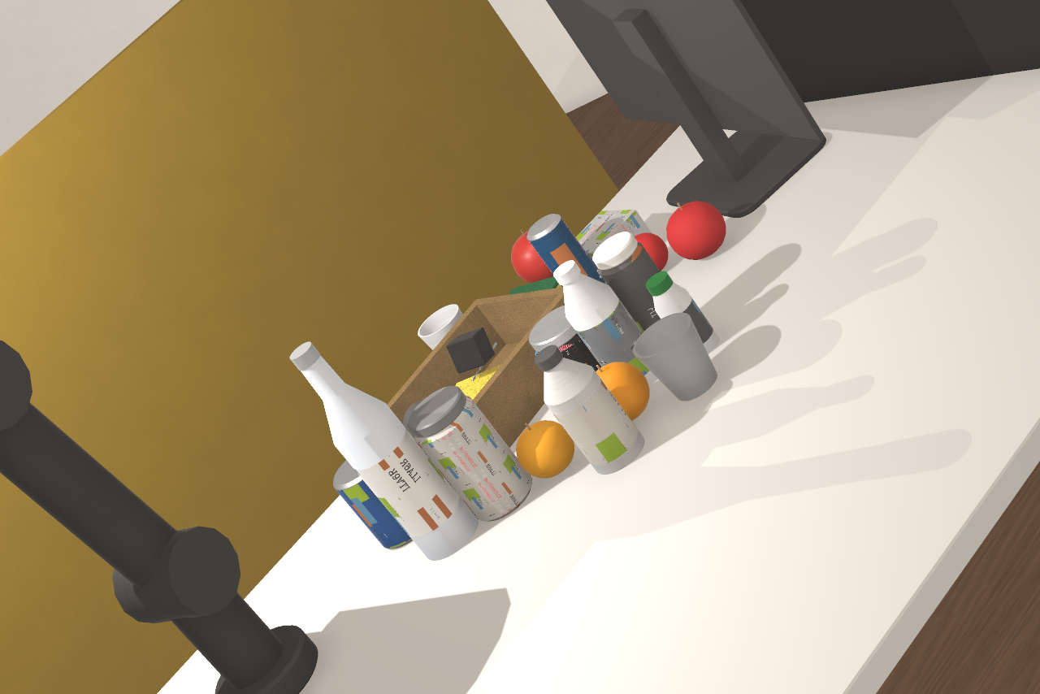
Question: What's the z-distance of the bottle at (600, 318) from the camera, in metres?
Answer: Roughly 2.14 metres.

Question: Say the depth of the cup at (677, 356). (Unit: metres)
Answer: Roughly 2.05 metres.

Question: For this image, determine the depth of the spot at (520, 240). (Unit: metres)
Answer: Roughly 2.58 metres.

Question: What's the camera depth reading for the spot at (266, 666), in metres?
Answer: Roughly 2.09 metres.

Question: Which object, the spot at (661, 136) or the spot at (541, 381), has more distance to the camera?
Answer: The spot at (661, 136).

